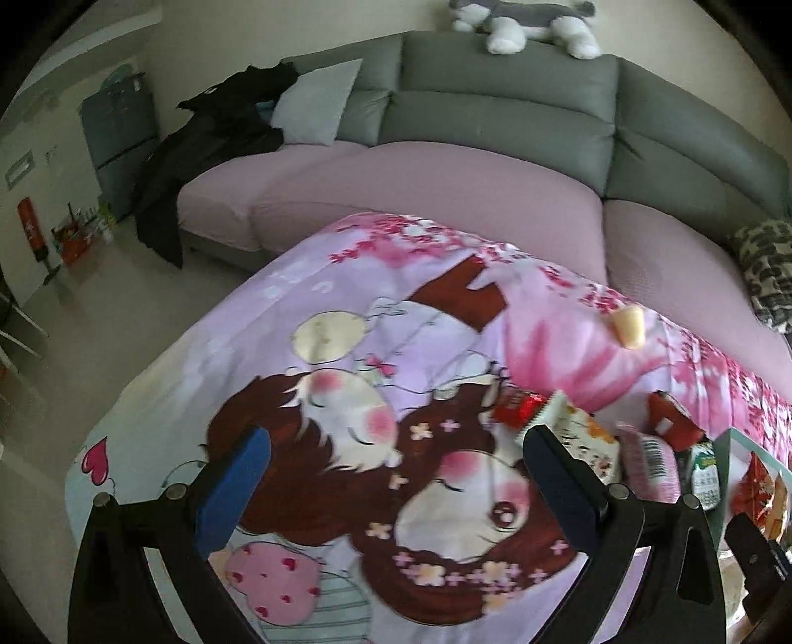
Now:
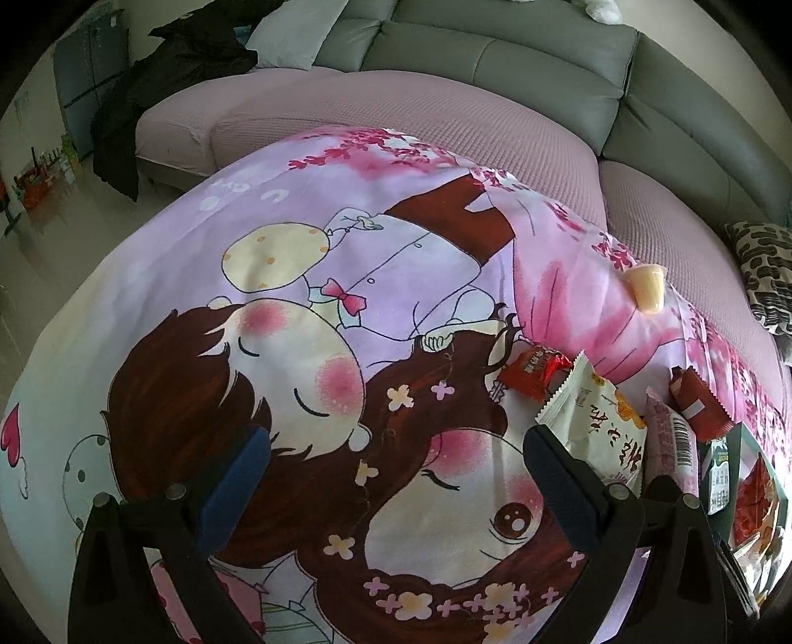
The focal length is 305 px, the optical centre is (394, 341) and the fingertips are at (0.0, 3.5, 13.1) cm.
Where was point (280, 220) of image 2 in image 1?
[330, 309]
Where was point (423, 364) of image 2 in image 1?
[437, 408]
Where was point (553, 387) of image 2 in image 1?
[530, 419]
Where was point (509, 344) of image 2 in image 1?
[499, 390]
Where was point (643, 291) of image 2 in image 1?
[625, 330]
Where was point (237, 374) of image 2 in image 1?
[309, 419]
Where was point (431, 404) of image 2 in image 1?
[442, 435]
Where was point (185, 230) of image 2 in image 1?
[256, 314]
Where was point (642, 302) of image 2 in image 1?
[625, 340]
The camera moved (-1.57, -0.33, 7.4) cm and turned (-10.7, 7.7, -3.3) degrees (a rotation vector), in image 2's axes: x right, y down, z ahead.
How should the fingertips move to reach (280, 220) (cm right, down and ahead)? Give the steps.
In image 1: (330, 309)
Lens distortion: too large to triangulate
Estimated depth ≈ 18.9 cm
Right of the camera ≈ -7.9 cm
Down from the camera ≈ -8.3 cm
Offset = (right, down, depth) − fingertips = (-7.9, -8.3, 18.9) − (0.0, 3.5, 13.1) = (-7.9, -11.8, 5.8) cm
Would closing now pinch that exact spot? no
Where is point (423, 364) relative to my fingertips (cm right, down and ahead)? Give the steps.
In image 1: (437, 408)
Lens distortion: small
Corrected for the turn = (437, 408) rotated by (10.7, -7.7, 3.3) degrees = (393, 351)
Shift in x = 393 − 423 = -30 px
Pixels from centre = 393 − 394 = -1 px
Depth = (focal length × move right − pixels from centre × move ahead) ÷ shift = (305 × (-1.57) − (-1) × 7.4) ÷ (-30) = (-478.85 − (-7.4)) ÷ (-30) = -471.45 ÷ (-30) = 15.7 cm
Right of the camera = (x − centre x) × depth ÷ focal length = (423 − 394) × 15.7 ÷ 305 = 1.5 cm
Down from the camera = (y − centre y) × depth ÷ focal length = (364 − 341) × 15.7 ÷ 305 = 1.2 cm
Offset = (right, down, depth) − fingertips = (1.5, 1.2, 15.7) − (0.0, 3.5, 13.1) = (1.5, -2.3, 2.6) cm
Would closing now pinch that exact spot? no
